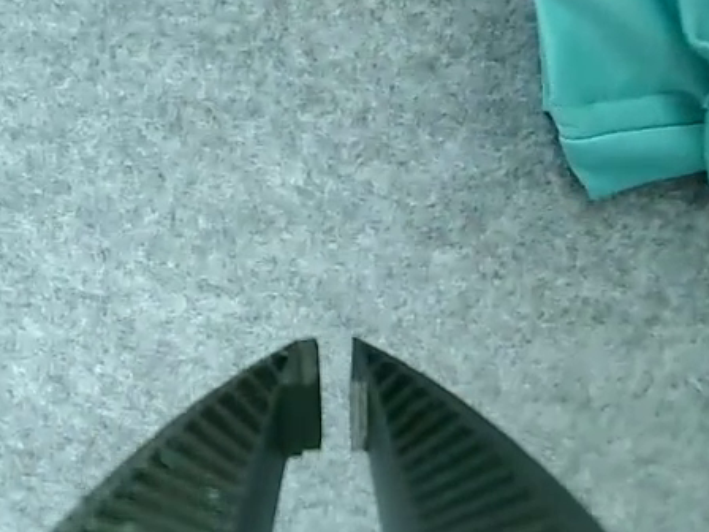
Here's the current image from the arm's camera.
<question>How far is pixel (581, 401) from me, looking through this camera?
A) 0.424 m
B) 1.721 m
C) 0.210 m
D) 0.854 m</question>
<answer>C</answer>
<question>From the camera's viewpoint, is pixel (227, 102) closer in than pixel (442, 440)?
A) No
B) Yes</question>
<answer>A</answer>
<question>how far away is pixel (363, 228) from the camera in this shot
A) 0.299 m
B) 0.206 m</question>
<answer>B</answer>
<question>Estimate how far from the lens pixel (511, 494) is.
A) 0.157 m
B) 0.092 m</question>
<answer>B</answer>
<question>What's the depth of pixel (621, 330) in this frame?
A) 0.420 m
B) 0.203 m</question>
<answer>B</answer>
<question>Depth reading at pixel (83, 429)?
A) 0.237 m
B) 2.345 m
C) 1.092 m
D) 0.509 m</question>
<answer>A</answer>
